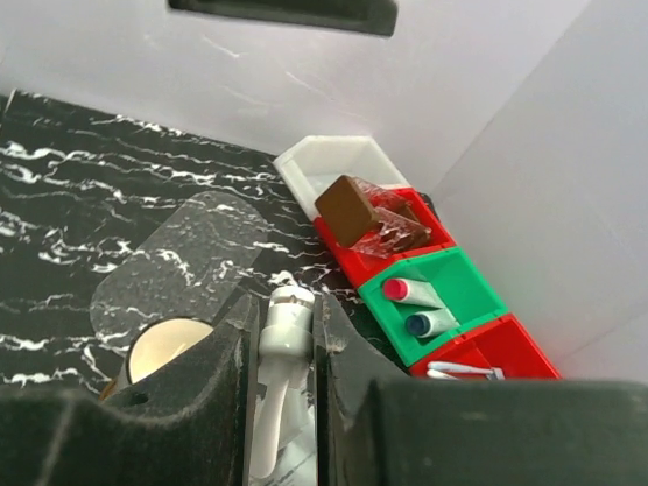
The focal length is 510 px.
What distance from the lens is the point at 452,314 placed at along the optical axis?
0.758 meters

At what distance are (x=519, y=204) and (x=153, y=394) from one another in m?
0.811

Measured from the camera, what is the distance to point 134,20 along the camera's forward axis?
0.638 metres

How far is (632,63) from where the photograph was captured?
27.00 inches

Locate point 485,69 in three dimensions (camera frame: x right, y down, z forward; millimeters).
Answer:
(253, -273, 799)

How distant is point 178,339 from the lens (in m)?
0.393

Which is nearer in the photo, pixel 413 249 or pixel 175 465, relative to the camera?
pixel 175 465

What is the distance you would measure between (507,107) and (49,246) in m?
0.724

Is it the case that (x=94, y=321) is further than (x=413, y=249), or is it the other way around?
(x=413, y=249)

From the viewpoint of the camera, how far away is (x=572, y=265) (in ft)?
2.328

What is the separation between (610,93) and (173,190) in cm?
61.6

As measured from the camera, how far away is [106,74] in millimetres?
682

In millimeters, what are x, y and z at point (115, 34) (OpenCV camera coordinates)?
(-270, -270, 646)

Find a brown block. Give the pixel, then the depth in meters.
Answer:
[345, 208], 0.639 meters

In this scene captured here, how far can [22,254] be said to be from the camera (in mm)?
509

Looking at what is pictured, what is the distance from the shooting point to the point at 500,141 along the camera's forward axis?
33.88 inches

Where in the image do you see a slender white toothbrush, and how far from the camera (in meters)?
[274, 402], 0.139 meters

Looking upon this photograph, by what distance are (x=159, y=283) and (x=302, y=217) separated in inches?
10.29

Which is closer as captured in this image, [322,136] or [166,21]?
[166,21]
